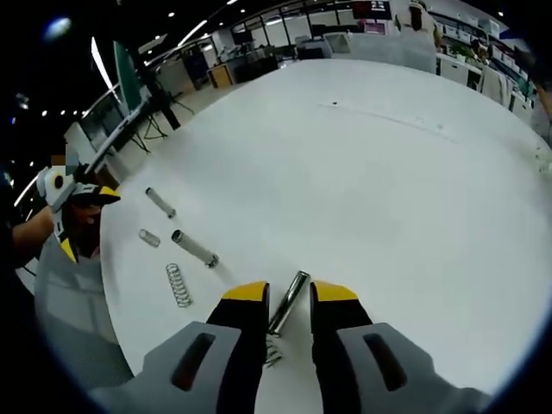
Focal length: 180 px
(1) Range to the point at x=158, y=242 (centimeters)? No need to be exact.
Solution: 21
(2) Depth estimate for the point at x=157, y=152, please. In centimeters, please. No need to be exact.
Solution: 46
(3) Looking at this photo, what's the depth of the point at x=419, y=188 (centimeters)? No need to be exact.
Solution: 16
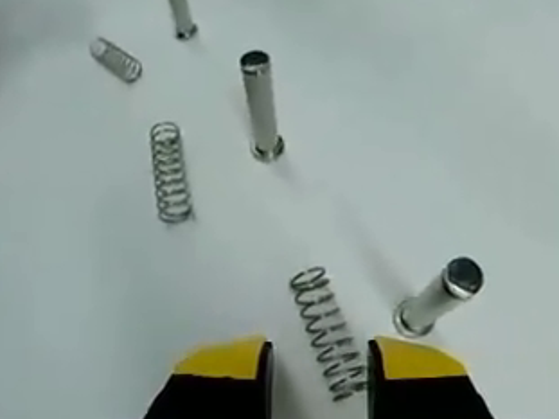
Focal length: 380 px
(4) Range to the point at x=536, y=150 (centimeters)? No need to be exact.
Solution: 17
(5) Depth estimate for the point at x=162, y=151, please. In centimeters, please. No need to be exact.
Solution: 19
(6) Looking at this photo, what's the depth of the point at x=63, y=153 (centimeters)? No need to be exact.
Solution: 20
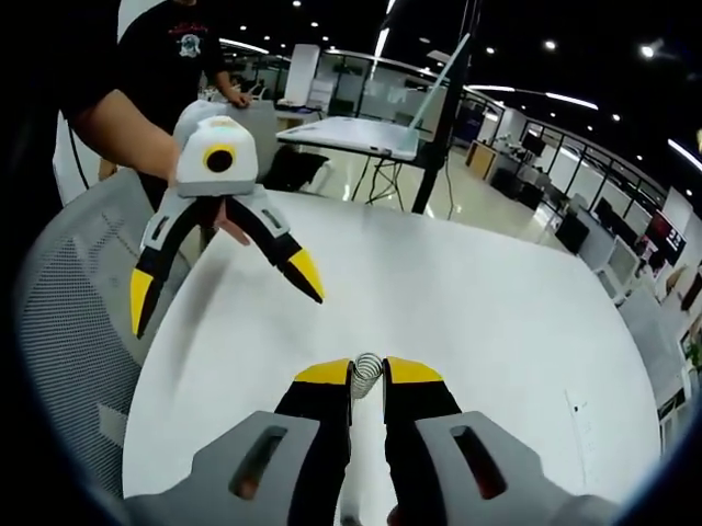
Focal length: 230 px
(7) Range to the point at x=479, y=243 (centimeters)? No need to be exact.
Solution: 49
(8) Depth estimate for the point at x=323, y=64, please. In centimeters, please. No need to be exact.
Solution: 387
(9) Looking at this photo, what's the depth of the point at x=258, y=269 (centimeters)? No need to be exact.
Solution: 30
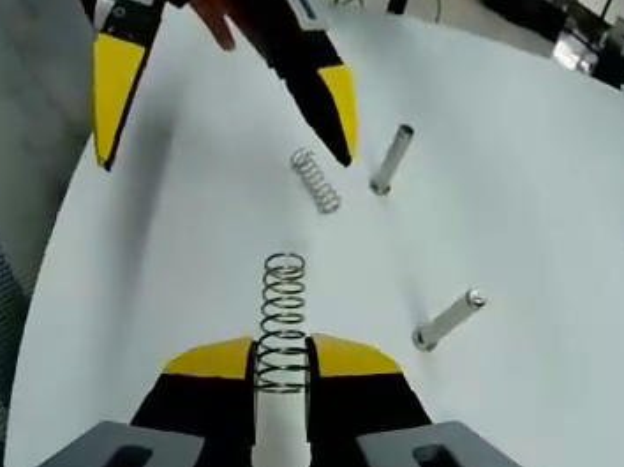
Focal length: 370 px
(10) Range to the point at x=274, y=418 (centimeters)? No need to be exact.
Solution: 17
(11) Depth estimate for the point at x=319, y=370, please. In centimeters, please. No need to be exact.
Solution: 9
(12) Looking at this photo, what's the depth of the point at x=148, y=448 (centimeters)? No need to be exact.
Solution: 5
